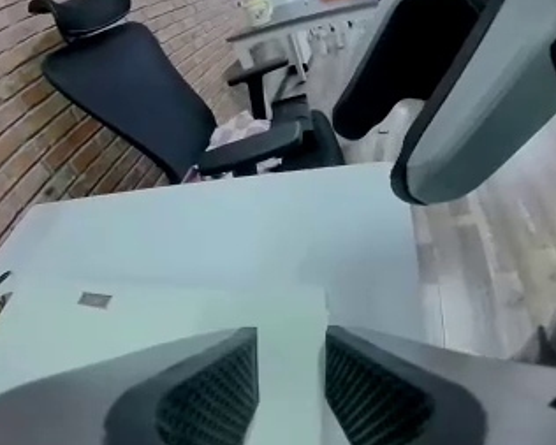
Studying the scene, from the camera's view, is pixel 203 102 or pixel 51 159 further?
pixel 203 102

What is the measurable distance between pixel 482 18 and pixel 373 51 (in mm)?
62

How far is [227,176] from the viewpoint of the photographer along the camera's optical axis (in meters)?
0.60

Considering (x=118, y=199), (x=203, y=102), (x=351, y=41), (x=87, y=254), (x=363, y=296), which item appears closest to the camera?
(x=363, y=296)

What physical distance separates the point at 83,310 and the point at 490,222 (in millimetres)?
1265

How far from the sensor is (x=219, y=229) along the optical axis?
0.27 m

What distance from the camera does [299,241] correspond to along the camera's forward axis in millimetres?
223

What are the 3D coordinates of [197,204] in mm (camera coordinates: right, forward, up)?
(-93, 303, 20)

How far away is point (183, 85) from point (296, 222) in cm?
85.5

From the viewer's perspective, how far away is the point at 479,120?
0.189ft

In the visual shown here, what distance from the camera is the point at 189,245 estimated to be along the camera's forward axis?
265 millimetres

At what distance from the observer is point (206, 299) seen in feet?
0.47

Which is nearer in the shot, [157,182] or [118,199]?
[118,199]

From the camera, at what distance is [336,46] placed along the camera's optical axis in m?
2.79

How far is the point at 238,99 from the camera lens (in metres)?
1.59

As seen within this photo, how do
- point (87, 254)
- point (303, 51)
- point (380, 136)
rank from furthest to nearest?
point (303, 51)
point (380, 136)
point (87, 254)

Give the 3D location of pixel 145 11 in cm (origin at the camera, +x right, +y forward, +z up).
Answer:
(-56.4, 84.8, 86.2)

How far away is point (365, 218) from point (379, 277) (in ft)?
0.18

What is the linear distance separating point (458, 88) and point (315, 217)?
175mm

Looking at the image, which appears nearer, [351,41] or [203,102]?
[203,102]

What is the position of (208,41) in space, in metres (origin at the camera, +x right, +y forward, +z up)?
(-0.398, 1.269, 1.003)

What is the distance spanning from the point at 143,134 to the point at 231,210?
0.51m

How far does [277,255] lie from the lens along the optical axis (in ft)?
0.73
